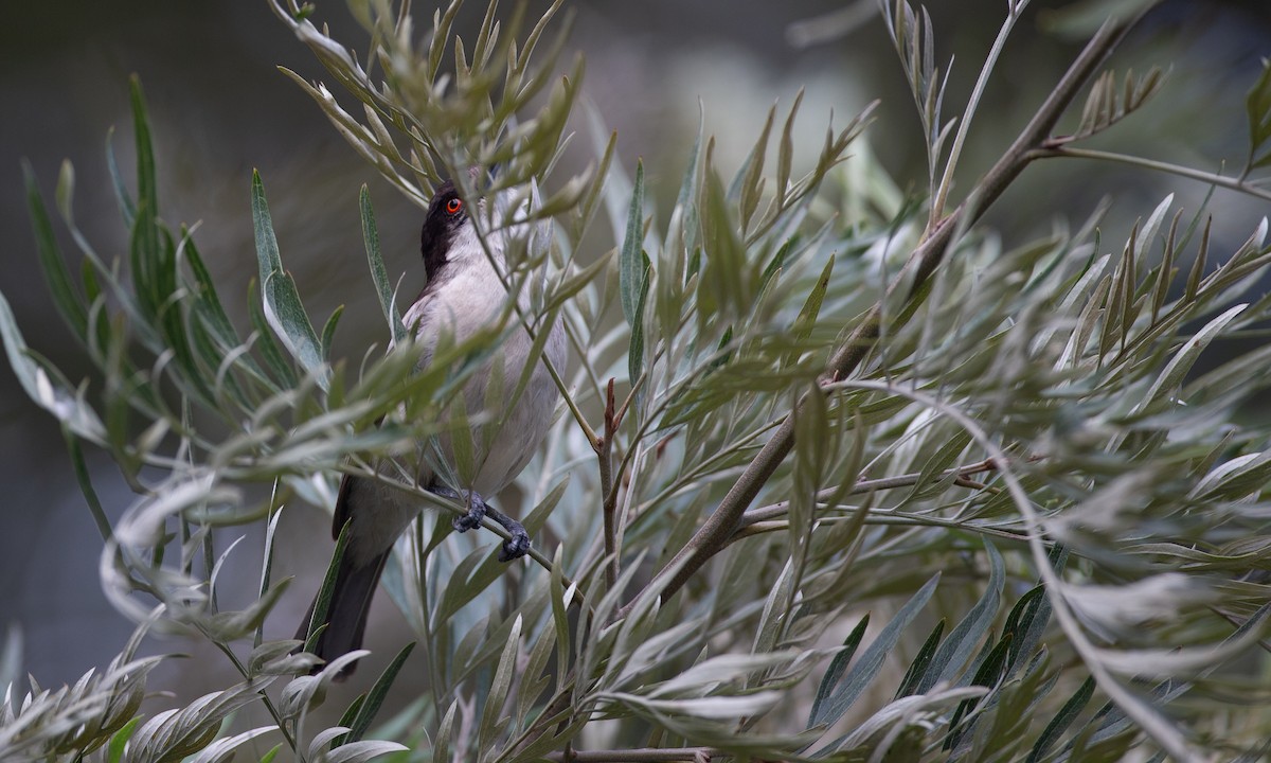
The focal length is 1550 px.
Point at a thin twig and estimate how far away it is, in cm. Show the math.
Position in the image: (869, 489)
Opposite edges: (741, 516), (996, 465)
Apparent size = sqrt((996 - 741)^2 + (516 - 465)^2) = 260 px
Real size: about 8.7 cm
Distance = focal length * real size / apparent size = 1550 * 8.7 / 260 = 51.9 cm
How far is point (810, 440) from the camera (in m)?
0.44
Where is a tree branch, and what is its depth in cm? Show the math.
Position in the image: (872, 320)
Opposite edges: (623, 616), (1137, 15)
Apparent size = sqrt((1137 - 623)^2 + (616 - 15)^2) = 791 px
Real size: about 24.3 cm
Distance = focal length * real size / apparent size = 1550 * 24.3 / 791 = 47.6 cm
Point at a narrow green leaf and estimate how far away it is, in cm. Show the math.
Position in the image: (282, 293)
Opposite edges: (252, 173), (323, 387)
Apparent size = sqrt((323 - 252)^2 + (387 - 173)^2) = 225 px
Real size: about 7.2 cm
Distance = focal length * real size / apparent size = 1550 * 7.2 / 225 = 49.6 cm
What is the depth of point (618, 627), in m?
0.48
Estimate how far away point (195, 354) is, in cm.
42.8
